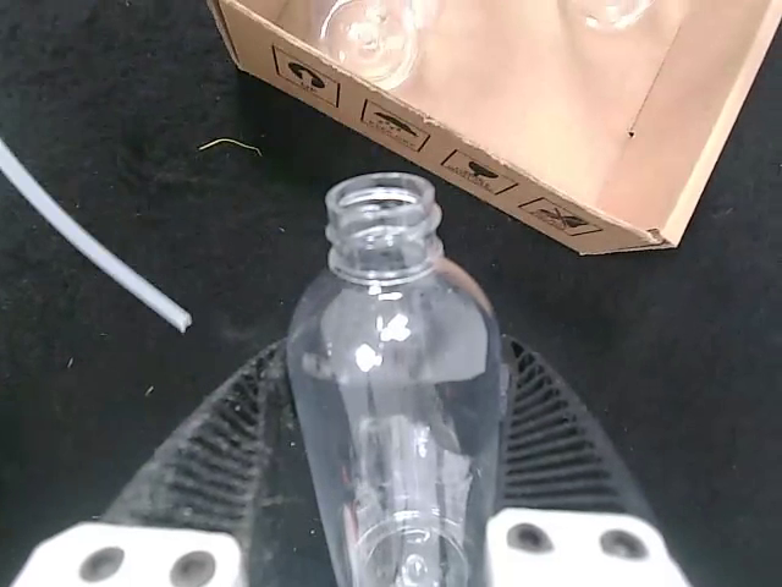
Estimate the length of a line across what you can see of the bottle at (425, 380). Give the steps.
Physical size: about 4.4 cm
Edges: (290, 380), (500, 380)
Apparent size = 500 - 290 = 210 px
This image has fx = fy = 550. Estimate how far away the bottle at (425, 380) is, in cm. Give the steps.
Depth = focal length * physical size / apparent size = 550 * 4.4 / 210 = 11.5 cm
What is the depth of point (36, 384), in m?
0.201
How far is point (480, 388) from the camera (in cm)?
11.3
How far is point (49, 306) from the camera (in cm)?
20.2
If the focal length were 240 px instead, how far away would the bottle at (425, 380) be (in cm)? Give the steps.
Depth = focal length * physical size / apparent size = 240 * 4.4 / 210 = 5.0 cm
